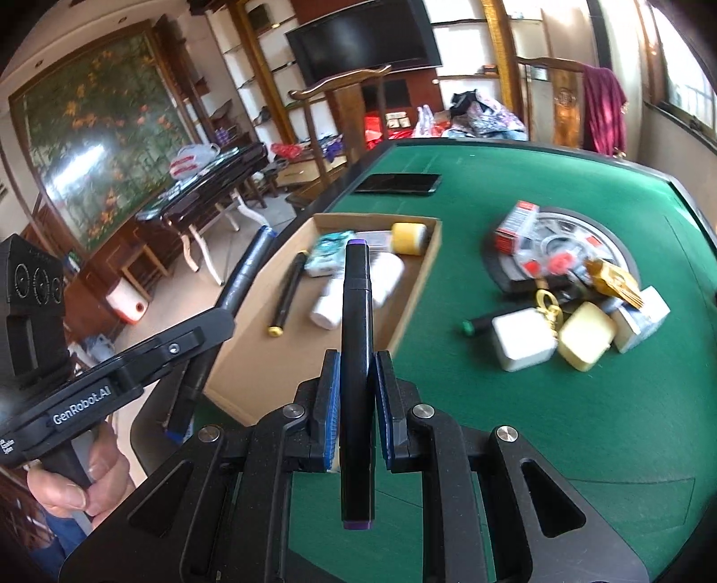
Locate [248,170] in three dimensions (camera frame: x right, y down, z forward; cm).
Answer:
(-69.8, -80.0, 158.8)

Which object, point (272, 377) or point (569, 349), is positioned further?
point (272, 377)

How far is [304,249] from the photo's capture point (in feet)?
1.354

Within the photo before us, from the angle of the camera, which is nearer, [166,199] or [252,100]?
[166,199]

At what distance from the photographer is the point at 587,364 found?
0.170 metres

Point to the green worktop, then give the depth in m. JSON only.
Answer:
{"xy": [560, 426], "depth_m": 0.159}

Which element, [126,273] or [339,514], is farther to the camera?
[126,273]

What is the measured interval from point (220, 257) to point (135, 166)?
1.524 m

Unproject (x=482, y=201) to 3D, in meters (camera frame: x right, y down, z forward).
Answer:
(0.205, -0.147, 0.393)

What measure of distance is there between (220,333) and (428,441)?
126 millimetres

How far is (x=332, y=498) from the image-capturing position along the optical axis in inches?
6.98

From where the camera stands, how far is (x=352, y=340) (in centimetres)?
12.1

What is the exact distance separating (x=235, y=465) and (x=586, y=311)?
0.288 m

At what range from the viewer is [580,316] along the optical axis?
0.635ft

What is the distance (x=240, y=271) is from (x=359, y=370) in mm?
101

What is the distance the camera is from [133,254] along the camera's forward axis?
1892 millimetres

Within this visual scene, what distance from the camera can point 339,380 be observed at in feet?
0.335

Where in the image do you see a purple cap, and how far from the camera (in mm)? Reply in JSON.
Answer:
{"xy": [356, 341], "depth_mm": 121}

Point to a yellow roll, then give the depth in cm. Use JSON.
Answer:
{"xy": [408, 238], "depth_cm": 32.0}

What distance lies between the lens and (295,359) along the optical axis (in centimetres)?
28.0
